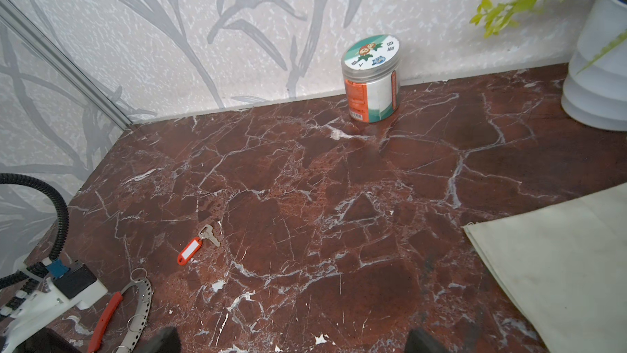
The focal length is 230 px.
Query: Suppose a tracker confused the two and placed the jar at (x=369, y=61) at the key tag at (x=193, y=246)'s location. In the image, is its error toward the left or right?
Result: left
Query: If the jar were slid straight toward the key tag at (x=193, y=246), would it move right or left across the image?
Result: left
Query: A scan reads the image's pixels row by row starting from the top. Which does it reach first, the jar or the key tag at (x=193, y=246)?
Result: the jar
